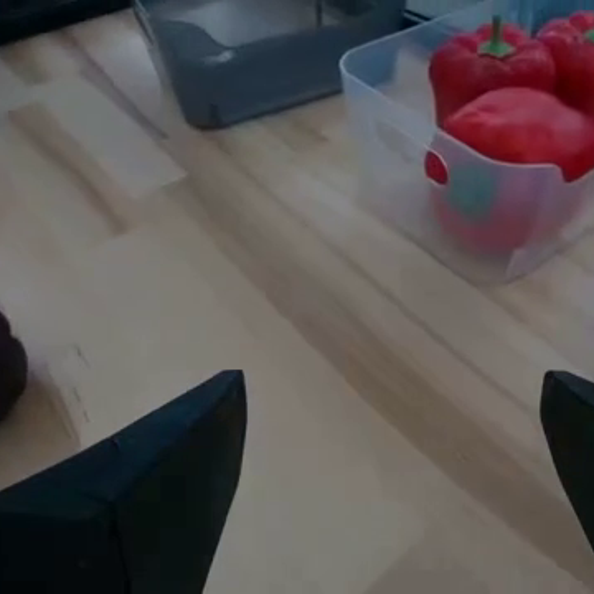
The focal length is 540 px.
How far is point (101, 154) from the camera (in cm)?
38.2
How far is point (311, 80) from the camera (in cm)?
40.5
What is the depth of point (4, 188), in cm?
35.8
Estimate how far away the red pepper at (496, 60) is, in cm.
29.7
